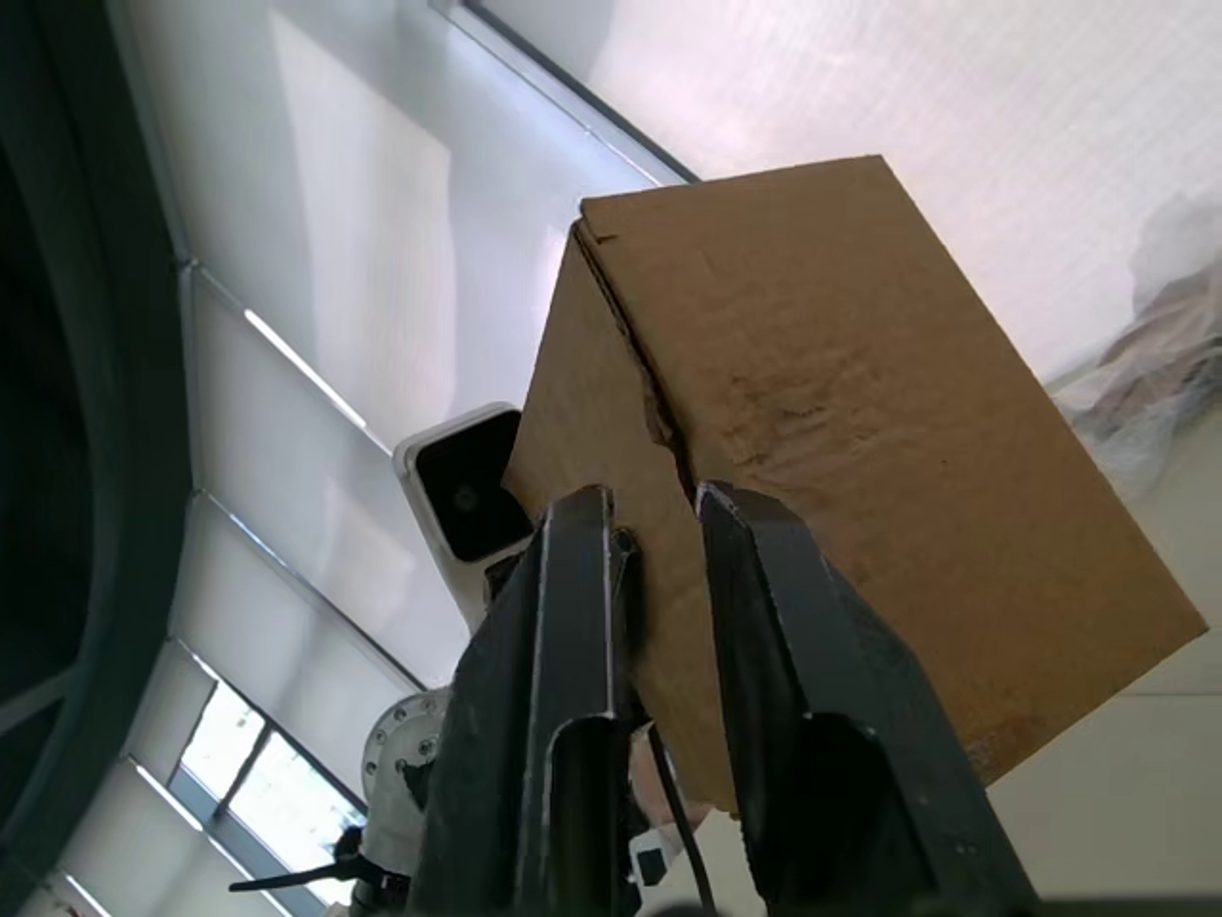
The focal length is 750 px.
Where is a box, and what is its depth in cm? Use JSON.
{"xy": [774, 333], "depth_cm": 12.1}
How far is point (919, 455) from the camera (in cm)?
11.8
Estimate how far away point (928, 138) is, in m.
0.793
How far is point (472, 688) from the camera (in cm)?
6.7
